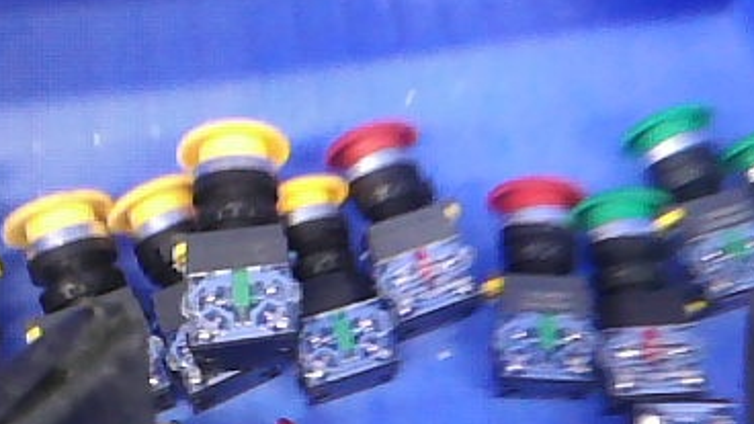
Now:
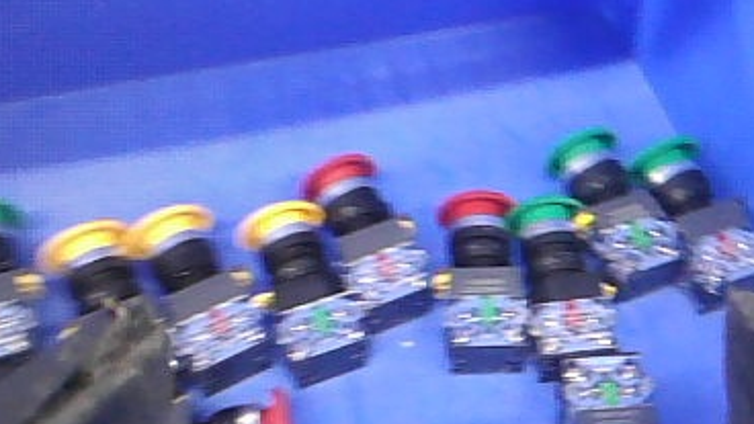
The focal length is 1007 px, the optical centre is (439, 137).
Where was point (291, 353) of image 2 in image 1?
[306, 372]
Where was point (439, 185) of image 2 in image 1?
[491, 158]
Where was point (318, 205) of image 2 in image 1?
[346, 181]
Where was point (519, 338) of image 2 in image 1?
[585, 370]
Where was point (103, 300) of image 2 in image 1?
[77, 295]
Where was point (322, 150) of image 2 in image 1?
[350, 102]
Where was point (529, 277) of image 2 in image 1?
[598, 291]
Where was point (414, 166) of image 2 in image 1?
[462, 131]
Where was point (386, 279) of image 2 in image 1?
[424, 283]
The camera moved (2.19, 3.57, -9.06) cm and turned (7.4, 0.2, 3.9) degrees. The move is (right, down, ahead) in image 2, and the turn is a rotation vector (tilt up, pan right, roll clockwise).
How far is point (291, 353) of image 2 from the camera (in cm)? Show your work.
In image 1: (306, 372)
Lens distortion: small
With the camera's turn undone = (306, 372) rotated by (-7.4, -0.2, -3.9) degrees = (318, 523)
Disparity in y = 523 - 353 = 170 px
Pixels from centre = 523 - 137 = 386 px
Depth = (focal length * move down - pixels from centre * move ahead) / disparity = (1007 * 3.57 - 386 * (-9.06)) / 170 = (3594.99 - (-3497.16)) / 170 = 7092.15 / 170 = 41.7 cm
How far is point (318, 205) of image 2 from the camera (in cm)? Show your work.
In image 1: (346, 181)
Lens distortion: small
With the camera's turn undone = (346, 181) rotated by (-7.4, -0.2, -3.9) degrees = (349, 319)
Disparity in y = 319 - 205 = 114 px
Pixels from centre = 319 - 137 = 182 px
Depth = (focal length * move down - pixels from centre * move ahead) / disparity = (1007 * 3.57 - 182 * (-9.06)) / 114 = (3594.99 - (-1648.92)) / 114 = 5243.91 / 114 = 46.0 cm
